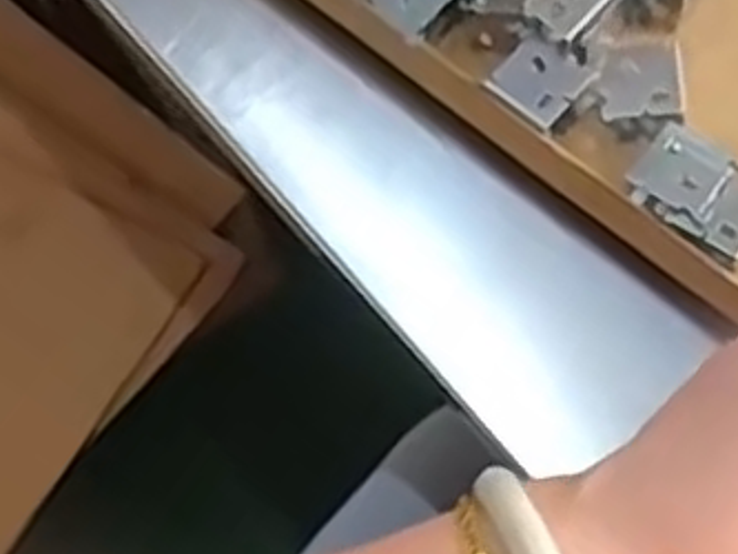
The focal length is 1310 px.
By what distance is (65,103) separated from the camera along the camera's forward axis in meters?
1.03

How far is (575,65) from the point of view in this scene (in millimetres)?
483

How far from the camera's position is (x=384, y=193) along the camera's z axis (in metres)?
0.54

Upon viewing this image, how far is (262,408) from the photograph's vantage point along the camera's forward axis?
0.98 metres

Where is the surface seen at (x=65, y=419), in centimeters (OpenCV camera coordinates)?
(-21.3, 10.2, 97.5)

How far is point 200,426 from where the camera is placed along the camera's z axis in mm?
974

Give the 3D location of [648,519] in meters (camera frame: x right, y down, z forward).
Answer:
(0.072, 0.063, 0.333)

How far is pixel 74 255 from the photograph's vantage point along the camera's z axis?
3.303ft

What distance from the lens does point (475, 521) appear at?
348 mm

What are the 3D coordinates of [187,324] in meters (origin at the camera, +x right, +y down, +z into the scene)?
(-0.121, 0.033, 0.918)

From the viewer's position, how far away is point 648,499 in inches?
13.23

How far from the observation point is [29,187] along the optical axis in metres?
1.01
